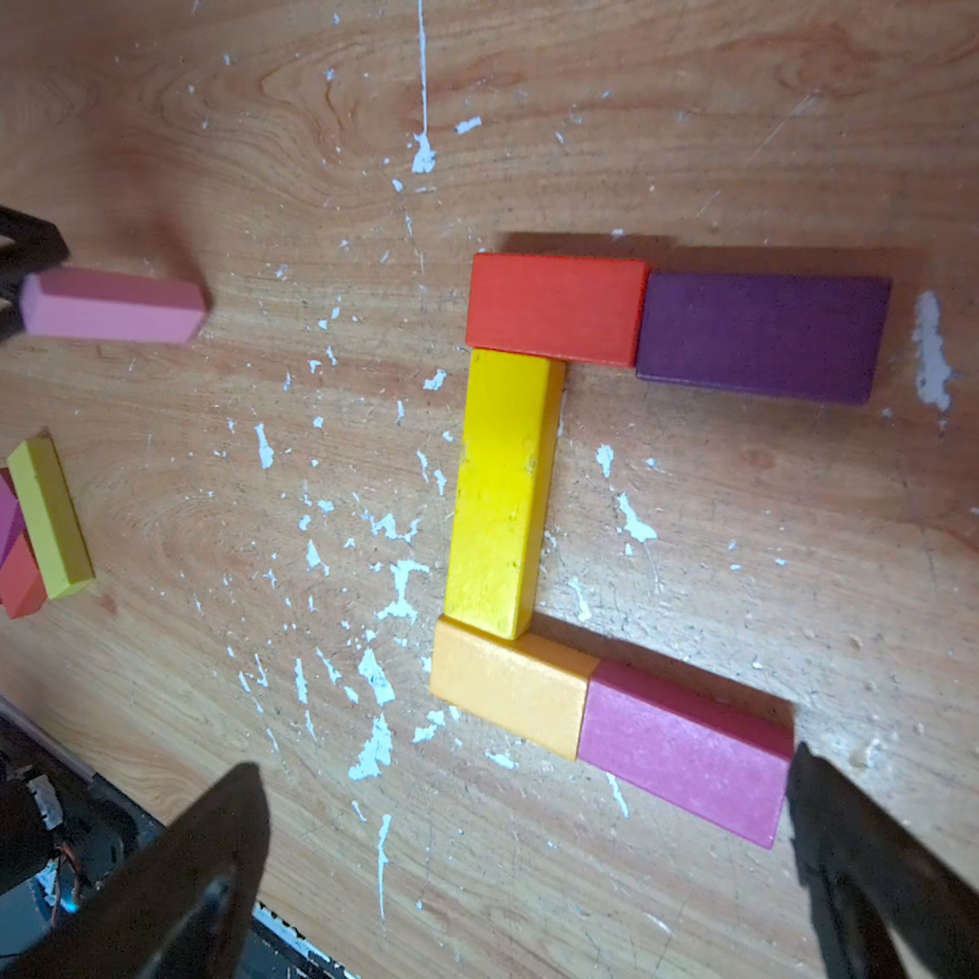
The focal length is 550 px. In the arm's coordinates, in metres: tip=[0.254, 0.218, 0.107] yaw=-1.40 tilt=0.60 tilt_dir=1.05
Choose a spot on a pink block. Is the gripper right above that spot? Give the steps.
Pink block: pixel (667, 739)
Where the gripper would land: (667, 619)
Offset right in the image ≈ 0.005 m
Offset up in the image ≈ -0.030 m
Image right, in the arm's axes = (cos(yaw), sin(yaw)) = (cos(-1.40), sin(-1.40)) = (0.170, -0.985)
Image up, in the arm's axes = (-sin(yaw), cos(yaw)) = (0.985, 0.170)
Move = offset right × image right + offset up × image up = 0.005 × (0.170, -0.985) + (-0.030) × (0.985, 0.170) = (-0.029, -0.010) m
Target = tip + move = (0.254, 0.218) + (-0.029, -0.010) = (0.225, 0.208) m
Distance to move = √((-0.029)² + (-0.010)²) = 0.031 m
Lined up (within 0.02 m)? 0.031 ≥ 0.02, so no
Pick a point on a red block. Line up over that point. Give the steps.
Red block: pixel (547, 307)
Where the gripper would land: (667, 619)
Offset right in the image ≈ -0.035 m
Offset up in the image ≈ 0.092 m
Image right, in the arm's axes = (cos(yaw), sin(yaw)) = (cos(-1.40), sin(-1.40)) = (0.170, -0.985)
Image up, in the arm's axes = (-sin(yaw), cos(yaw)) = (0.985, 0.170)
Move = offset right × image right + offset up × image up = -0.035 × (0.170, -0.985) + 0.092 × (0.985, 0.170) = (0.085, 0.050) m
Target = tip + move = (0.254, 0.218) + (0.085, 0.050) = (0.339, 0.268) m
Distance to move = √(0.085² + 0.050²) = 0.099 m
Lined up before the move (within 0.02 m)? 0.099 ≥ 0.02, so no
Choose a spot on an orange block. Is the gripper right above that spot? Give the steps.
Orange block: pixel (19, 582)
Where the gripper would land: (667, 619)
Offset right in the image ≈ -0.413 m
Offset up in the image ≈ -0.039 m (as if seen from straight overhead; perspective puts the point's pixel above the landing spot)
Image right, in the arm's axes = (cos(yaw), sin(yaw)) = (cos(-1.40), sin(-1.40)) = (0.170, -0.985)
Image up, in the arm's axes = (-sin(yaw), cos(yaw)) = (0.985, 0.170)
Move = offset right × image right + offset up × image up = -0.413 × (0.170, -0.985) + (-0.039) × (0.985, 0.170) = (-0.109, 0.400) m
Target = tip + move = (0.254, 0.218) + (-0.109, 0.400) = (0.145, 0.618) m
Distance to move = √((-0.109)² + 0.400²) = 0.415 m
Lined up (within 0.02 m)? 0.415 ≥ 0.02, so no
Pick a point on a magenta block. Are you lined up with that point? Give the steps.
Magenta block: pixel (3, 518)
Where the gripper would land: (667, 619)
Offset right in the image ≈ -0.425 m
Offset up in the image ≈ -0.001 m
Image right, in the arm's axes = (cos(yaw), sin(yaw)) = (cos(-1.40), sin(-1.40)) = (0.170, -0.985)
Image up, in the arm's axes = (-sin(yaw), cos(yaw)) = (0.985, 0.170)
Move = offset right × image right + offset up × image up = -0.425 × (0.170, -0.985) + (-0.001) × (0.985, 0.170) = (-0.073, 0.418) m
Target = tip + move = (0.254, 0.218) + (-0.073, 0.418) = (0.181, 0.636) m
Distance to move = √((-0.073)² + 0.418²) = 0.424 m
Lined up (within 0.02 m)? 0.424 ≥ 0.02, so no
